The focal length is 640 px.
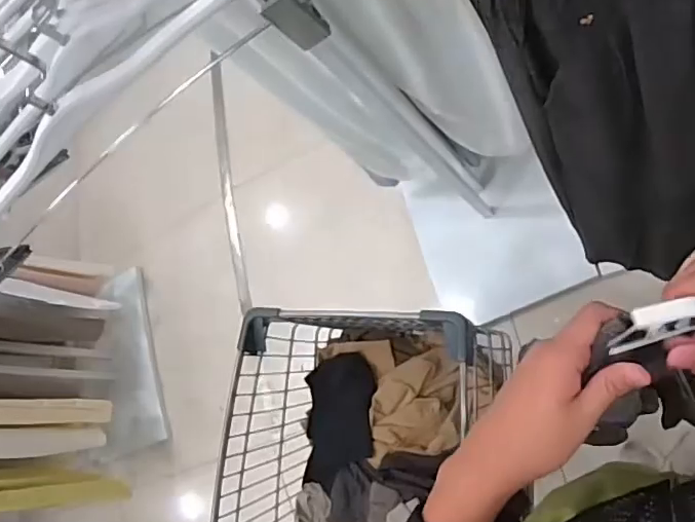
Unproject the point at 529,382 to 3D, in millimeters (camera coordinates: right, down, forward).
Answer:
(119, 80, 400)

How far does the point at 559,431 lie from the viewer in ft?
1.262

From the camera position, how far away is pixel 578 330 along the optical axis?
393mm

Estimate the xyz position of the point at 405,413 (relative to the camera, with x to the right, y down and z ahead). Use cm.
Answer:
(8.9, 24.3, 100.1)

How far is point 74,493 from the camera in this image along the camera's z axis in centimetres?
203.8

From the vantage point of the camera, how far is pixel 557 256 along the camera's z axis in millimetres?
1418

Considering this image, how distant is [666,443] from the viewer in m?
1.309

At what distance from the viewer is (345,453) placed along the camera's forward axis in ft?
3.401

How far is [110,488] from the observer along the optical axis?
192.6 centimetres

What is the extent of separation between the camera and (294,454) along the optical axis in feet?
3.466

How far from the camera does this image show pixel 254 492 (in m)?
0.961

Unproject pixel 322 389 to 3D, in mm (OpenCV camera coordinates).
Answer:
(-49, 217, 1088)
